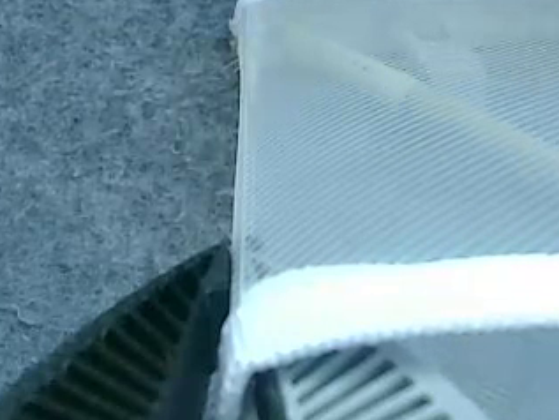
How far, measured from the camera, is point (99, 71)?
29.5cm

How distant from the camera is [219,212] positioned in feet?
0.967

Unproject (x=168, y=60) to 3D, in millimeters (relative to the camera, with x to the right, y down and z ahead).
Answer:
(-42, -56, 294)

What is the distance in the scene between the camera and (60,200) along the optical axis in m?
0.297

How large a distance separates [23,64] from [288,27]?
0.102 meters

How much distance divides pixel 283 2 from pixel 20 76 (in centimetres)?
10.3

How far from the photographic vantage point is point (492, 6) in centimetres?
27.9

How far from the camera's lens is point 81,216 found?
297 millimetres

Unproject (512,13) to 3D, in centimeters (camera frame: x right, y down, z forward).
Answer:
(8.1, -6.9, 27.6)

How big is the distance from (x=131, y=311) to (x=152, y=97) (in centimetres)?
18.6

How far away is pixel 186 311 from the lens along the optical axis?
0.405 feet

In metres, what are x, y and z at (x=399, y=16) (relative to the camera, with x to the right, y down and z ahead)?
(0.042, -0.068, 0.277)

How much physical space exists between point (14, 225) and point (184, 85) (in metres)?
0.082

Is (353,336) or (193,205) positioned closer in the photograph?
(353,336)

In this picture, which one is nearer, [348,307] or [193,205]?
[348,307]

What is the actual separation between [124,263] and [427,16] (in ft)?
0.465

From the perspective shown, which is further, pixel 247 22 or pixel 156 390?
pixel 247 22

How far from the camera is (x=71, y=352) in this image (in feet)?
0.358

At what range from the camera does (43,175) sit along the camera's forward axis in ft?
0.973

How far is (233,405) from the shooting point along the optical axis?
4.41 inches

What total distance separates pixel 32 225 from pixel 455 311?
22.3cm
